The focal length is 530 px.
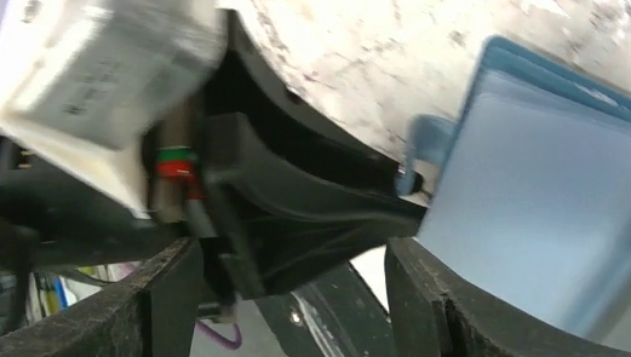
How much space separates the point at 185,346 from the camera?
0.129 metres

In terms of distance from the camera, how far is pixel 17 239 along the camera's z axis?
0.167 m

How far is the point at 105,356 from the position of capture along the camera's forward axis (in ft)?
0.267

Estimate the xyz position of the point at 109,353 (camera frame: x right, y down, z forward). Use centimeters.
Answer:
(-3.3, 2.8, 8.3)

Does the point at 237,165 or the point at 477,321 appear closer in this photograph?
the point at 477,321

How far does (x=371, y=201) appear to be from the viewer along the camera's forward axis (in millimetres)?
198

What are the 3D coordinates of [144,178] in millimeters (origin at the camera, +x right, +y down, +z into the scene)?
(-45, 0, 140)

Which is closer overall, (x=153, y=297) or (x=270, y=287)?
(x=153, y=297)

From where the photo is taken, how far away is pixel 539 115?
0.564 ft

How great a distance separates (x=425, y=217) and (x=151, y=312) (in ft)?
0.445

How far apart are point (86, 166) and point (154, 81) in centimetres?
3.2

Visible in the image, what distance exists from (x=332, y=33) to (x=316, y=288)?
165 millimetres

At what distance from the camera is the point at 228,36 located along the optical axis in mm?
162

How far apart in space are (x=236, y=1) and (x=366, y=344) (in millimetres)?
257

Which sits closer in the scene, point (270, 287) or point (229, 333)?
point (270, 287)

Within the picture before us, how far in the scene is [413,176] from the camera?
0.217 meters

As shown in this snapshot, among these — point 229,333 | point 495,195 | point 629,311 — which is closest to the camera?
point 629,311

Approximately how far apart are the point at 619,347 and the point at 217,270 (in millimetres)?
138

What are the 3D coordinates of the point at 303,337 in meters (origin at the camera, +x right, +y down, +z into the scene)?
(-0.008, 0.112, 0.371)

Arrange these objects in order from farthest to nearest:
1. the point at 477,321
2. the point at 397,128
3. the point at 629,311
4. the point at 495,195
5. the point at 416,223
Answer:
the point at 397,128, the point at 416,223, the point at 495,195, the point at 629,311, the point at 477,321

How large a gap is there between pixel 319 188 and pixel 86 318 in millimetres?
104

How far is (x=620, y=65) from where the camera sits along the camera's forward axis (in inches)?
6.48

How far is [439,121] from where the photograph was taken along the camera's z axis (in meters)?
0.209
